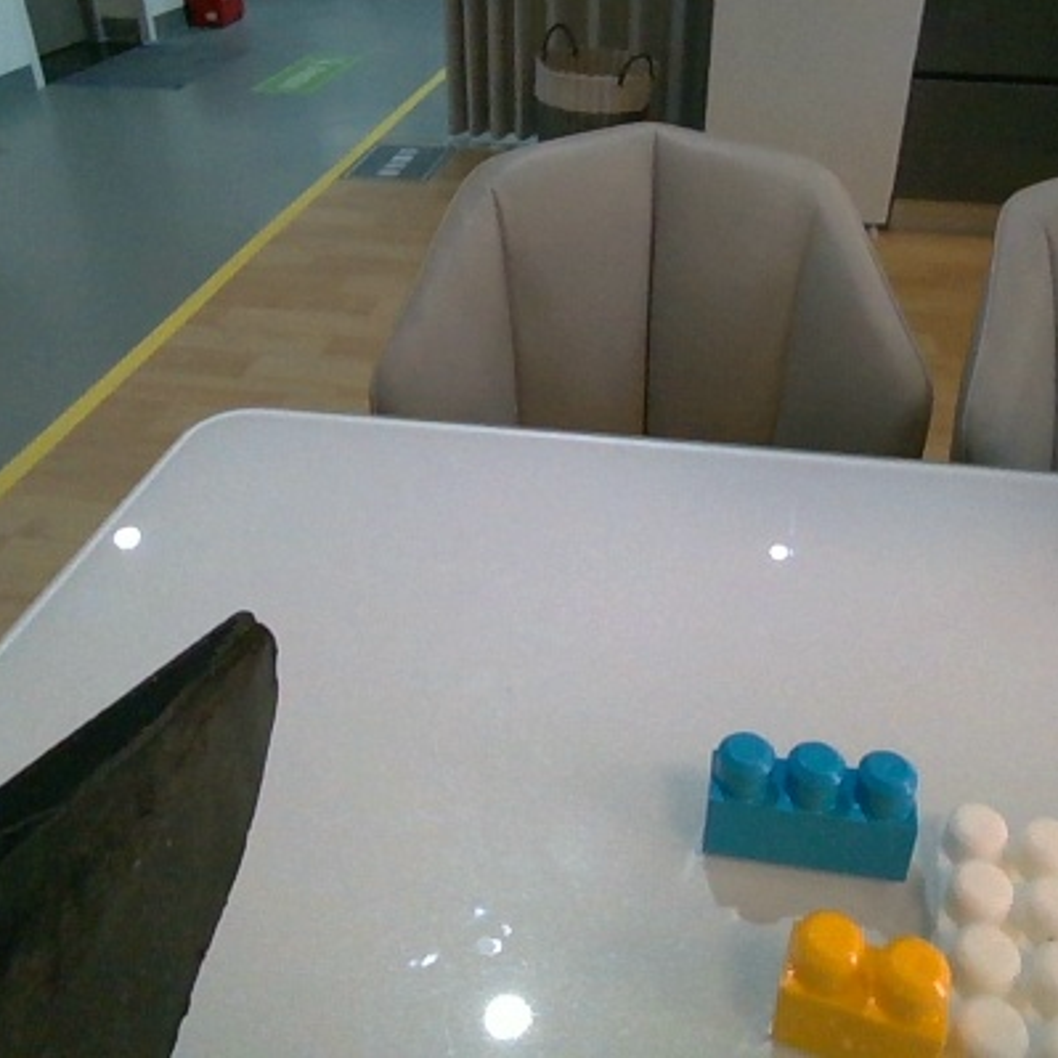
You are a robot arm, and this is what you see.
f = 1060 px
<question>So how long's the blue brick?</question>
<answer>9.3 centimeters.</answer>
